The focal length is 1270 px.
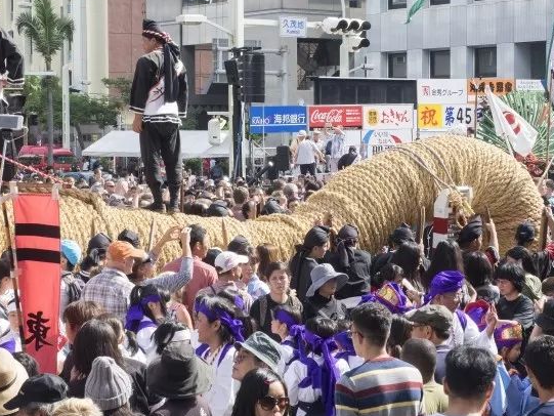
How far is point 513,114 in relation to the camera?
1923 centimetres

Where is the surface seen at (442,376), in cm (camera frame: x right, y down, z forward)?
(83, 84, 634)

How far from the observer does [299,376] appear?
6.24 meters

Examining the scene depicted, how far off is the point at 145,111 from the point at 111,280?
13.4 ft

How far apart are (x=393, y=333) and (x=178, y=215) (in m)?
5.57

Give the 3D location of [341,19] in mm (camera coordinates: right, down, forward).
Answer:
(1593, -4639, 31264)

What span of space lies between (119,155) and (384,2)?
699 inches

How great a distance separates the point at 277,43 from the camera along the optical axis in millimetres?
61452

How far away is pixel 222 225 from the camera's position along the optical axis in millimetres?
11736

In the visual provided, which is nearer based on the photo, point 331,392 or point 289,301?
point 331,392

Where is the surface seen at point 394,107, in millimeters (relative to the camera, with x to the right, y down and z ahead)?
(2517, -2156, 27044)

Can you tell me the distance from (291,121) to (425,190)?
14.5 meters

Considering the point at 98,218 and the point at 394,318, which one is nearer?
the point at 394,318

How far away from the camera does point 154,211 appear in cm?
1202

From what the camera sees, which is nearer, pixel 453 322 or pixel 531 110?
pixel 453 322

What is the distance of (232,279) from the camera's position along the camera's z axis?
29.1ft

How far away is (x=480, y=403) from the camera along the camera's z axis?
15.5 ft

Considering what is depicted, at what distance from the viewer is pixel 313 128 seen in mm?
27976

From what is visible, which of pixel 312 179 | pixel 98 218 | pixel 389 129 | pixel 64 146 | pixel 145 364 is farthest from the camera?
pixel 64 146

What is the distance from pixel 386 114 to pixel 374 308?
2154 cm

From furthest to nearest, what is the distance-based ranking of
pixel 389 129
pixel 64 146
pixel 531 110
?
1. pixel 64 146
2. pixel 389 129
3. pixel 531 110

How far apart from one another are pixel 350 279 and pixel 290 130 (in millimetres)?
19412

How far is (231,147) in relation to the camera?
24.7 meters
